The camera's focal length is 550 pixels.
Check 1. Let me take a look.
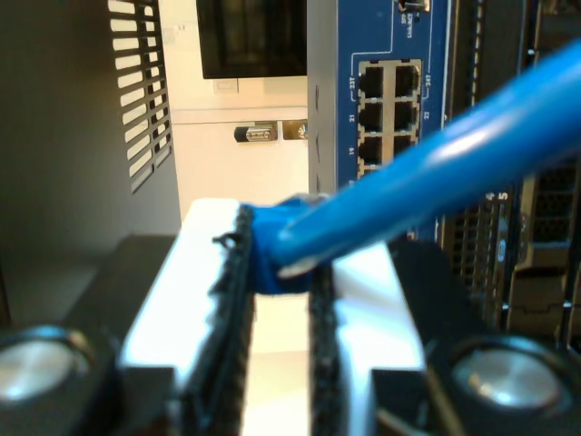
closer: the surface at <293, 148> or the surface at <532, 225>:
the surface at <532, 225>
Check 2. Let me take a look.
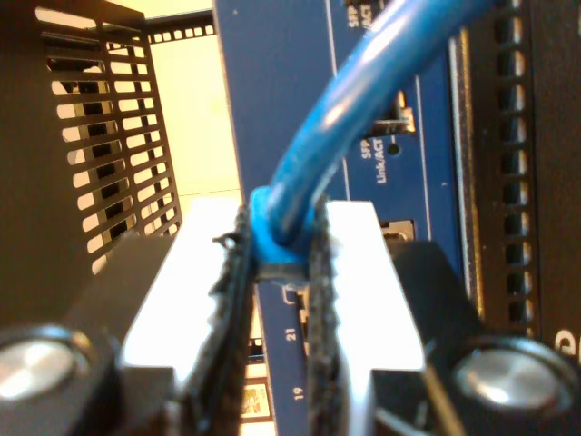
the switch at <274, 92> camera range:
0.11 m
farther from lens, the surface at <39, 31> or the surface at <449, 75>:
the surface at <39, 31>
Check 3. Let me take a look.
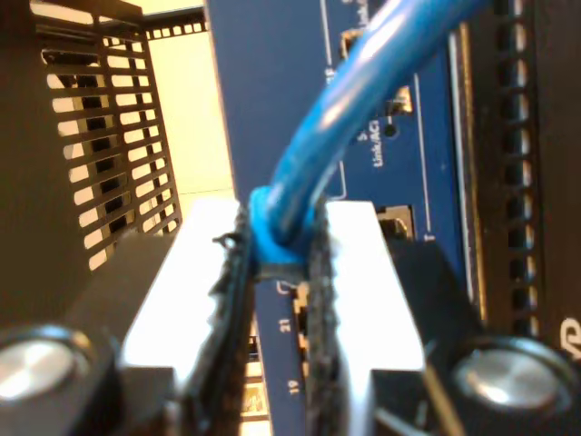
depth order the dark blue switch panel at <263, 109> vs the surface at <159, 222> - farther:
the surface at <159, 222>
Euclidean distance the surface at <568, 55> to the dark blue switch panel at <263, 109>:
0.05 m
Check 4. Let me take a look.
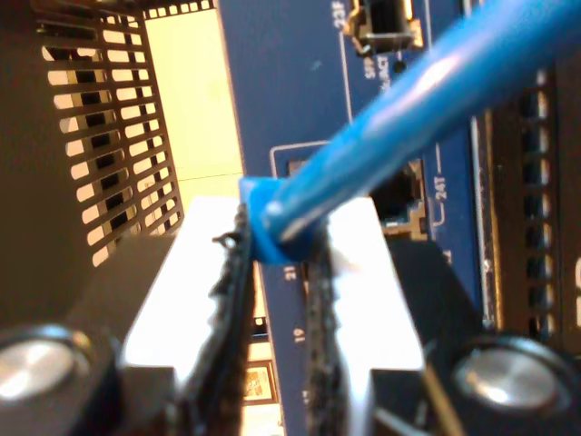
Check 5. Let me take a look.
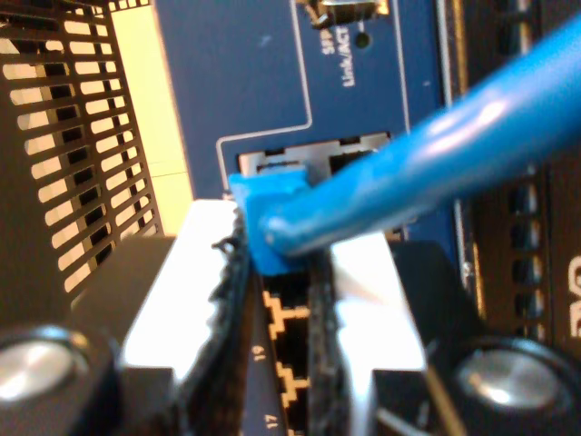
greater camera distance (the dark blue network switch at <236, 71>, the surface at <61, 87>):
the surface at <61, 87>
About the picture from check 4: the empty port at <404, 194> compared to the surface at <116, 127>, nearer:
the empty port at <404, 194>
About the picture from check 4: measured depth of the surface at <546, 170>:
0.09 m
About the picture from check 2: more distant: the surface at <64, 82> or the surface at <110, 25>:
the surface at <110, 25>
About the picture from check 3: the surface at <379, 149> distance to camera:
0.11 m
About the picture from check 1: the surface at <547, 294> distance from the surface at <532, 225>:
0.03 m
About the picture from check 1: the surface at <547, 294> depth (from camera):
0.24 m
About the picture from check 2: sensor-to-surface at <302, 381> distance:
0.12 m
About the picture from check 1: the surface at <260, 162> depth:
2.87 m
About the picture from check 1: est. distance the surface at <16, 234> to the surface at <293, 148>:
2.65 m
